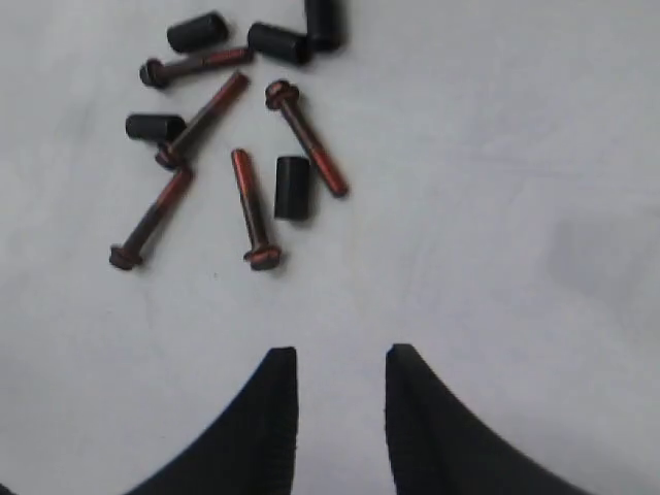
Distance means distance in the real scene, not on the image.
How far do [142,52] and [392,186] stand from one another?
17.1 centimetres

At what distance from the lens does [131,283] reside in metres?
0.297

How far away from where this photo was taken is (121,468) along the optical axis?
0.290 meters

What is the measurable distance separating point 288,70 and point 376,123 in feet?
0.180

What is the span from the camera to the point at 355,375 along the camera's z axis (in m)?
0.232

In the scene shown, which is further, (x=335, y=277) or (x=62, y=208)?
(x=62, y=208)

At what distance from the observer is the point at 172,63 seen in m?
0.281

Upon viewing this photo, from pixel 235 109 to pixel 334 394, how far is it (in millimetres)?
153

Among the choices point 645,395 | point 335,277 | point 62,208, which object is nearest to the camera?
point 645,395

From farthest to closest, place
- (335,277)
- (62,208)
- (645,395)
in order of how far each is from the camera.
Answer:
(62,208)
(335,277)
(645,395)

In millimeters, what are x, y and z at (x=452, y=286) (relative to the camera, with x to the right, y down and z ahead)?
(51, 27, 218)

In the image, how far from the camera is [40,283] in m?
0.324

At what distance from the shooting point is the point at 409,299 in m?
0.226

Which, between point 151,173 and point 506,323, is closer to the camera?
point 506,323

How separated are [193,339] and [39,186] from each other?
0.149 meters

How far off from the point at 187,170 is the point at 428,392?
220 mm

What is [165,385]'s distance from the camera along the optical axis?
0.929 ft

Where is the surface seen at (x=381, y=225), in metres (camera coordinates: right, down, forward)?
(0.022, 0.000, 0.235)

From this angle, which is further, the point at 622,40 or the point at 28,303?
the point at 28,303

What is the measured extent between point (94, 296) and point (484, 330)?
229 millimetres

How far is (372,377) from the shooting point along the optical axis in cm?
22.8

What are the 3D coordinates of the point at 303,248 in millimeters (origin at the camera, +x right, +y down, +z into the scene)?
(-15, 11, 250)

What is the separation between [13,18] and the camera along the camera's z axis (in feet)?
1.137
